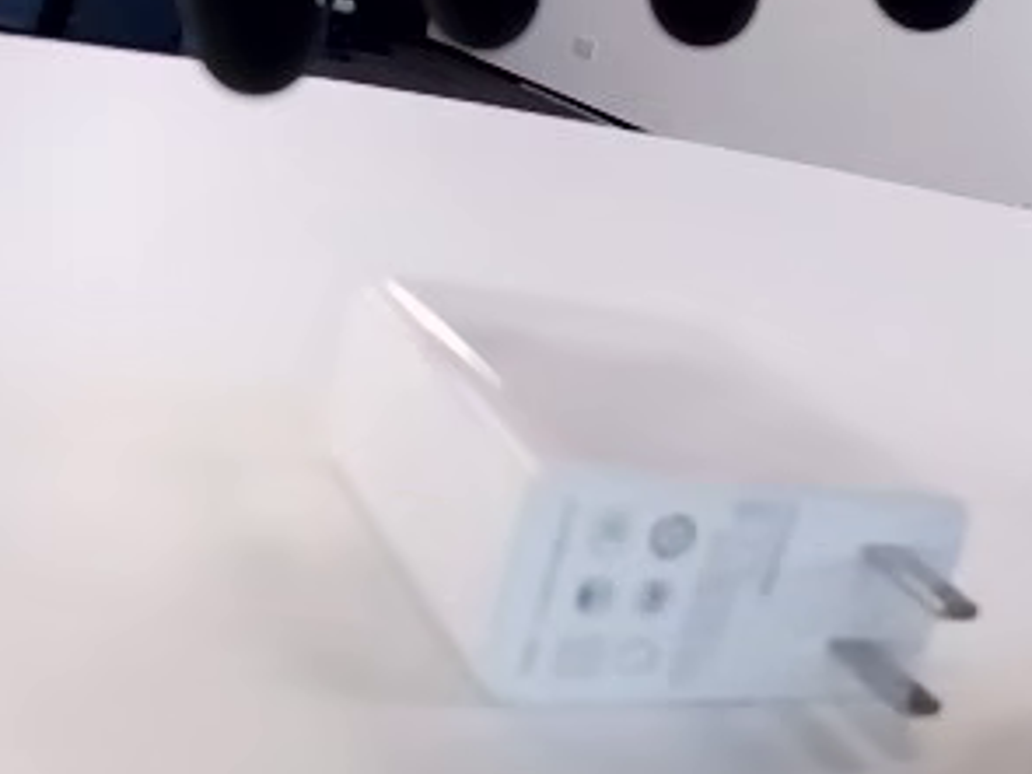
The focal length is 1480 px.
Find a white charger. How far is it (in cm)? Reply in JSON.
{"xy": [610, 506], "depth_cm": 14.3}
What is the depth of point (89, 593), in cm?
14.5
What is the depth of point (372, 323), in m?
0.18
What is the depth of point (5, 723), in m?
0.12
